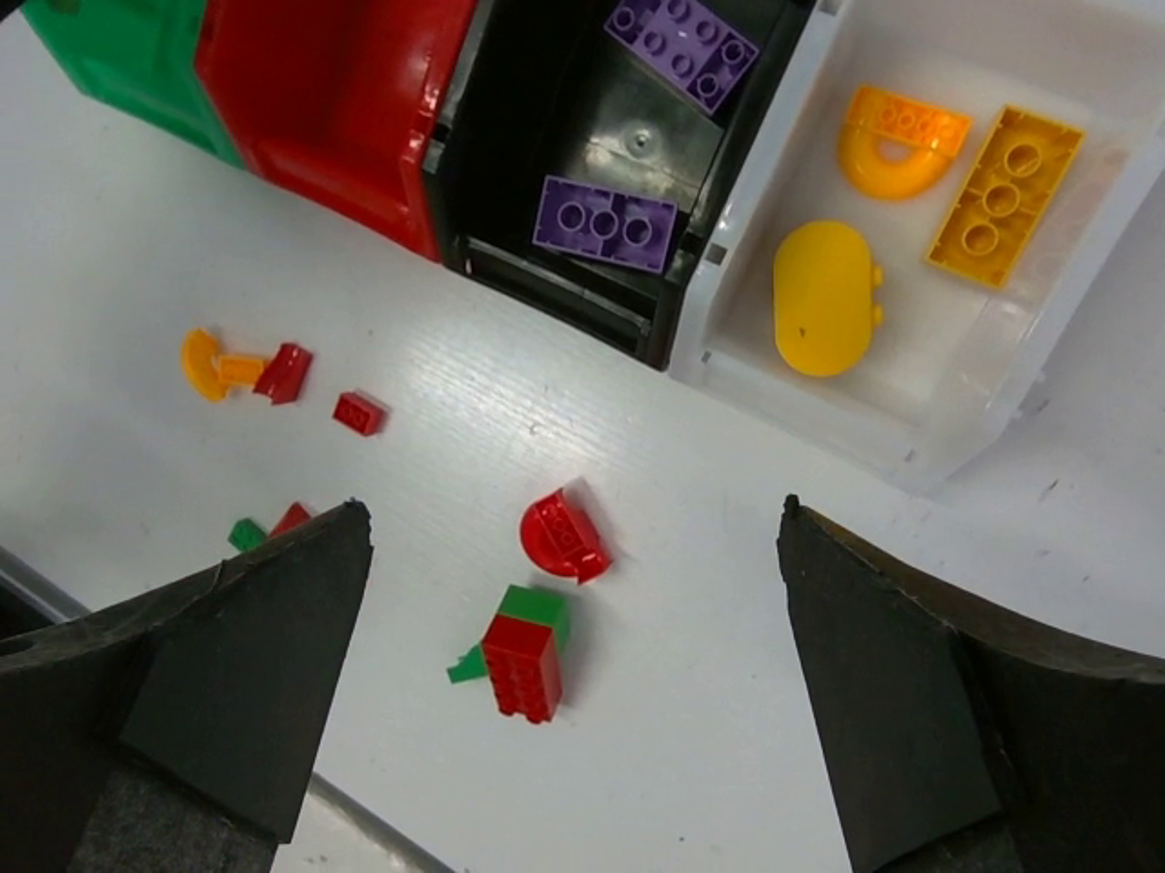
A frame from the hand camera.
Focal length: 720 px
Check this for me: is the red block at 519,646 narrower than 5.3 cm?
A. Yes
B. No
A.
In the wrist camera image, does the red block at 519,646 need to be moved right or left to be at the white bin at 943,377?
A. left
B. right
B.
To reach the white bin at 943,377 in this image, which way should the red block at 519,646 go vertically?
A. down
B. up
B.
